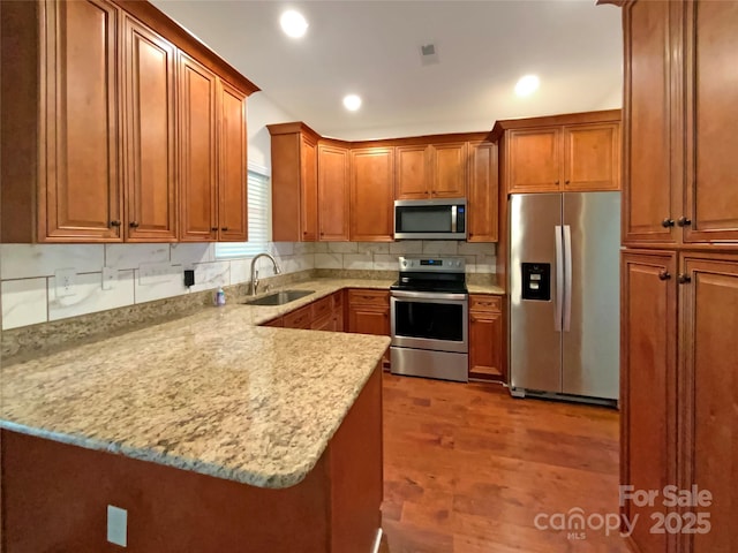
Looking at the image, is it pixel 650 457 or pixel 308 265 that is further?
pixel 308 265

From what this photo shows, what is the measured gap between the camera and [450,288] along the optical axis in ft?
11.2

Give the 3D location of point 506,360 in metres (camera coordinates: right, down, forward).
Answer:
(1.31, 0.80, 3.11)

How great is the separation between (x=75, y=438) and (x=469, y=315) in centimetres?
300

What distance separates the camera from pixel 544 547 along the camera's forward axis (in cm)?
148

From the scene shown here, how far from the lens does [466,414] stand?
266 centimetres

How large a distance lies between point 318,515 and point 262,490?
162mm

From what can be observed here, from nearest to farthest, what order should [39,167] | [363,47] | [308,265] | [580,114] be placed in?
[39,167] < [363,47] < [580,114] < [308,265]

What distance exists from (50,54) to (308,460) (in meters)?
1.60

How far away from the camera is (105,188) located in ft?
4.49

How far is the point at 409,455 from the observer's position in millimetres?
2129

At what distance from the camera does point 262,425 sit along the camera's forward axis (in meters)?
0.76

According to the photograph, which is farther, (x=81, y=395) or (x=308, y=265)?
(x=308, y=265)

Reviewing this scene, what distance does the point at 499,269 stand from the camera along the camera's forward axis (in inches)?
136

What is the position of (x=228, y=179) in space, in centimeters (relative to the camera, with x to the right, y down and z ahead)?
(-92, -64, 215)

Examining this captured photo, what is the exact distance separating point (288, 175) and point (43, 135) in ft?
7.29

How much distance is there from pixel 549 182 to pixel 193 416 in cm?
318

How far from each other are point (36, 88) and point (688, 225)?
2.22 m

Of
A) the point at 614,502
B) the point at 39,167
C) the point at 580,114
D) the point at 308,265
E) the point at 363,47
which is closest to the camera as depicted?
the point at 39,167

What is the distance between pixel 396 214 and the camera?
3.60m

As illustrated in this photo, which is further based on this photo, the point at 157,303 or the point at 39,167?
the point at 157,303

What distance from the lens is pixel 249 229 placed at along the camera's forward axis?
299 centimetres

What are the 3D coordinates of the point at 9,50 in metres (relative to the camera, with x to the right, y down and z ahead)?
(-1.27, -0.80, 1.16)
